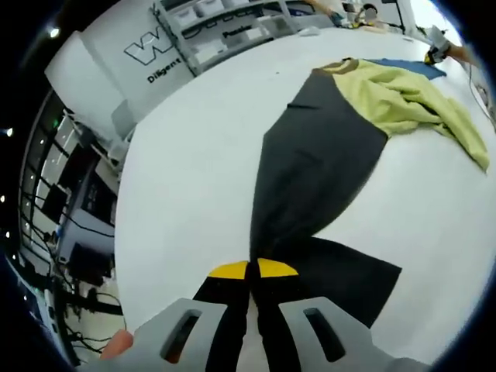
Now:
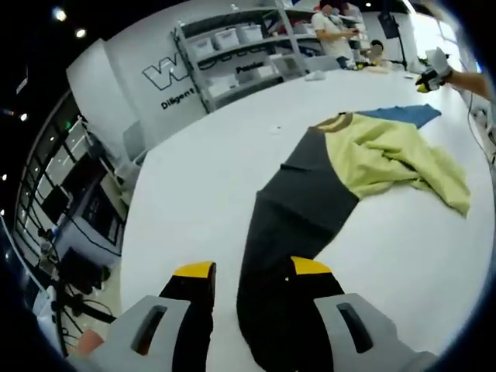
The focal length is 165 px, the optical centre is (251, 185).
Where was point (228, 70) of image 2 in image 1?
[214, 36]
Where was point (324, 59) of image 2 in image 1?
[316, 18]
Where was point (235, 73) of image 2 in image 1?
[222, 38]
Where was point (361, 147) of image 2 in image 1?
[377, 85]
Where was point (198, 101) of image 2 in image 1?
[186, 69]
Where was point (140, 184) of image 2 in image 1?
[130, 157]
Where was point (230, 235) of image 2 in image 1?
[234, 187]
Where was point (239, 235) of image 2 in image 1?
[245, 187]
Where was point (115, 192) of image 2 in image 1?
[112, 175]
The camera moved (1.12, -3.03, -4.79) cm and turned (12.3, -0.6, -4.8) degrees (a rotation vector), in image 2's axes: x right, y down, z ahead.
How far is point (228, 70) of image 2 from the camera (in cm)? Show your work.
Same point in image 1: (214, 36)
Lens distortion: too large to triangulate
Depth ≈ 212.0 cm
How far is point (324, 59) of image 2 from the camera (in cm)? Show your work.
Same point in image 1: (316, 18)
Lens distortion: too large to triangulate
Depth ≈ 102.3 cm
